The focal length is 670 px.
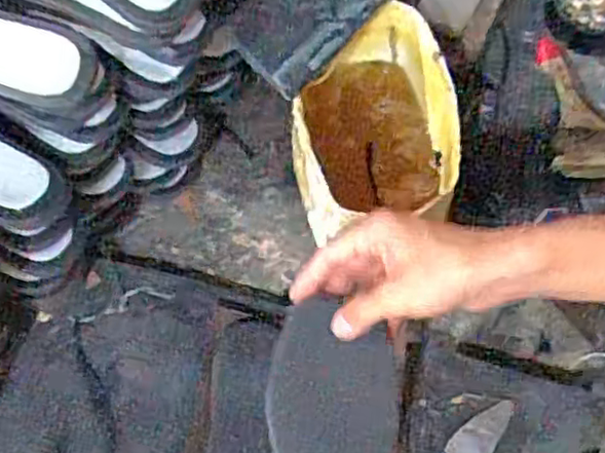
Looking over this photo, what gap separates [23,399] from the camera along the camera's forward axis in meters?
0.538

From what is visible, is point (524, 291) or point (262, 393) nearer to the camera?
point (524, 291)

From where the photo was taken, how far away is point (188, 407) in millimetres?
554

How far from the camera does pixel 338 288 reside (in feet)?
1.582

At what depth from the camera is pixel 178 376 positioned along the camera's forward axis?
56.5cm

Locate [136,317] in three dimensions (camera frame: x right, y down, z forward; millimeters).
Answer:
(-148, 82, 581)

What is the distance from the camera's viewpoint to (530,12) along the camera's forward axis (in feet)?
2.344

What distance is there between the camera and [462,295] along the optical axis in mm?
418

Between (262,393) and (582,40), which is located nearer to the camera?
(262,393)

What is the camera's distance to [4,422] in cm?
52.2

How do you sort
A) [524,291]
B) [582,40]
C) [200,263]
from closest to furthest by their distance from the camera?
[524,291]
[200,263]
[582,40]

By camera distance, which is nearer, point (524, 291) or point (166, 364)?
point (524, 291)

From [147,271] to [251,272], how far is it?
0.095m

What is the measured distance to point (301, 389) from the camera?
1.807ft

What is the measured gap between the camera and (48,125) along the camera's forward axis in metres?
0.554

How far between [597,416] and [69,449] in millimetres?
444

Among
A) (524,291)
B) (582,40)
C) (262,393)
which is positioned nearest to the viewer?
(524,291)

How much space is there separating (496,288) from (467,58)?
36.0cm

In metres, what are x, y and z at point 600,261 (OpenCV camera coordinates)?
(0.174, 0.022, 0.402)

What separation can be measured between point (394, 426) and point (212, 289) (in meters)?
0.200

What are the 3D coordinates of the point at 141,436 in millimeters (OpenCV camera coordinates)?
(-137, 178, 545)

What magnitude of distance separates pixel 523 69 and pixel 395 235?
13.73 inches

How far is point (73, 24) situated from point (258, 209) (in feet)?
0.728
